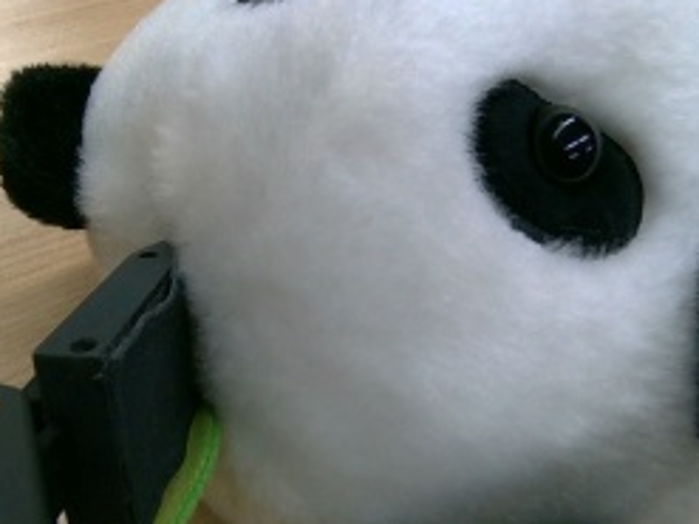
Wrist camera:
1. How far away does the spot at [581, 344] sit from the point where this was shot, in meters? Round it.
0.07m, roughly.
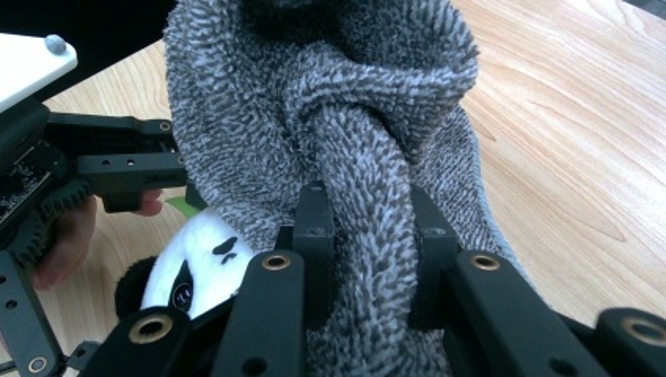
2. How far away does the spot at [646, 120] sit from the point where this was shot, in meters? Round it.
0.24m, roughly.
